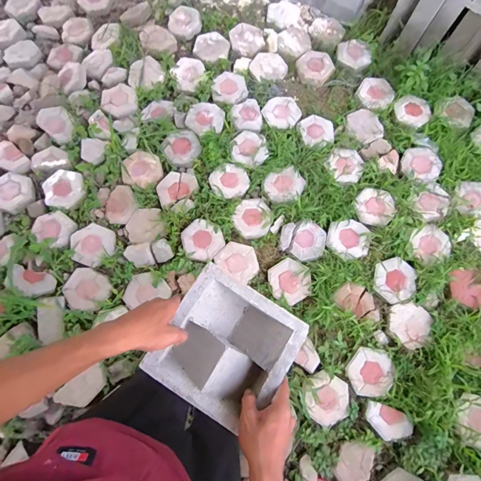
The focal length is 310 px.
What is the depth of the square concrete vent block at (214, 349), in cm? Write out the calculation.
Opposite edges: (264, 296), (190, 405)
True span ≈ 21.7 cm
Span in the image = √((264 - 190)² + (405 - 296)²) = 132 px
Depth = focal length × true span / span in the image = 310 × 21.7 / 132 = 51.0 cm
